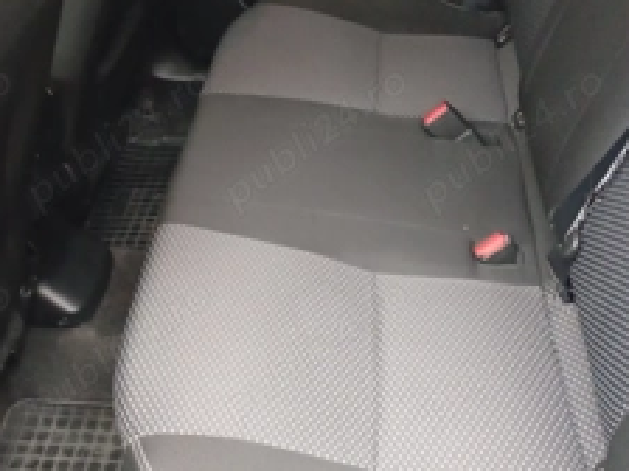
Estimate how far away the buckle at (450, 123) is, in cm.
132.2
